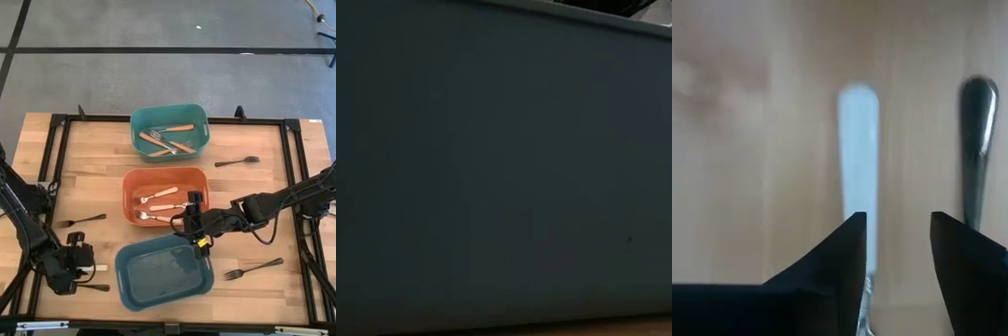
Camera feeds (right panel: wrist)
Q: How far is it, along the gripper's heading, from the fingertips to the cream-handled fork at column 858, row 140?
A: 5.1 cm
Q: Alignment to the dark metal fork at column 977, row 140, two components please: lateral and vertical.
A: 4.9 cm to the right, then 1.5 cm up
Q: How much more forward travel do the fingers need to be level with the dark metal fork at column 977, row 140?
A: 6.5 cm
